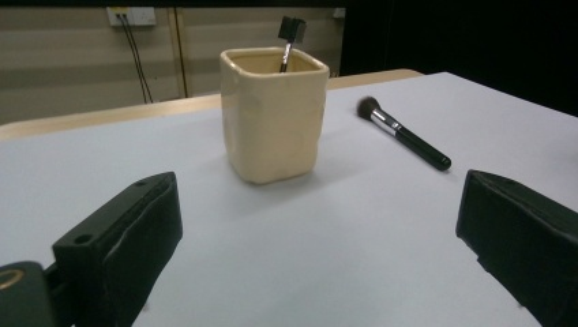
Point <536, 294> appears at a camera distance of 2.6in.
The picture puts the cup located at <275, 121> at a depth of 9.6in.
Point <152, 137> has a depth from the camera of 13.6in.
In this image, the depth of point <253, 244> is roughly 8.9in.
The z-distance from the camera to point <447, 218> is 10.5in.
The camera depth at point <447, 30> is 45.1in.
